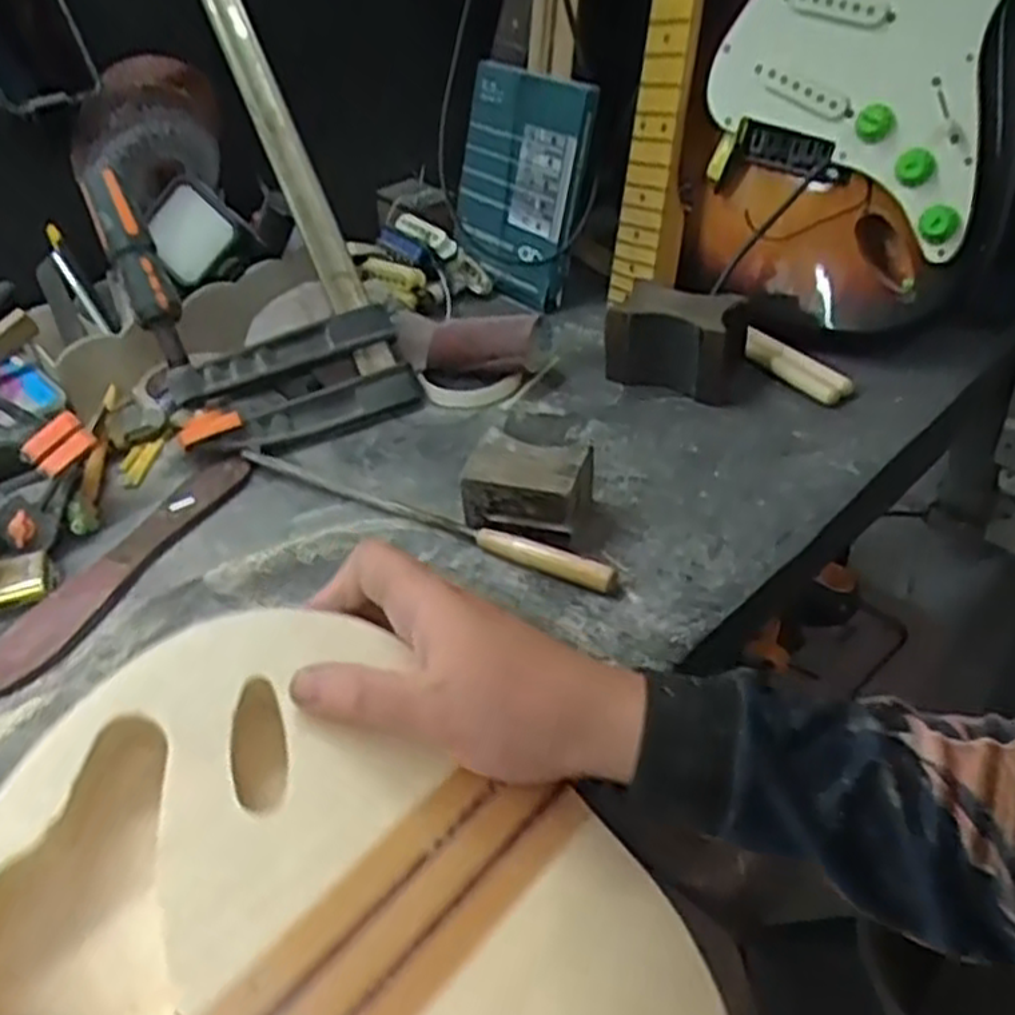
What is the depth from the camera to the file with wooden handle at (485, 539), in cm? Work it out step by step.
Edge pixels: (241, 451), (618, 584)
True size across the view ≈ 26.1 cm
Apparent size = sqrt((618 - 241)^2 + (584 - 451)^2) = 400 px
Focal length ≈ 910 px
Depth = focal length * true size / apparent size = 910 * 26.1 / 400 = 59.4 cm
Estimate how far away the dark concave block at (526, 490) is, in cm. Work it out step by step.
Edge pixels: (459, 482), (592, 482)
True size across the view ≈ 8.4 cm
Apparent size = 592 - 459 = 133 px
Depth = focal length * true size / apparent size = 910 * 8.4 / 133 = 57.5 cm
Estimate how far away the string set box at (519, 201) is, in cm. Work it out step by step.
Edge pixels: (543, 74), (507, 296)
True size across the view ≈ 19.5 cm
Apparent size = sqrt((543 - 507)^2 + (296 - 74)^2) = 225 px
Depth = focal length * true size / apparent size = 910 * 19.5 / 225 = 78.9 cm
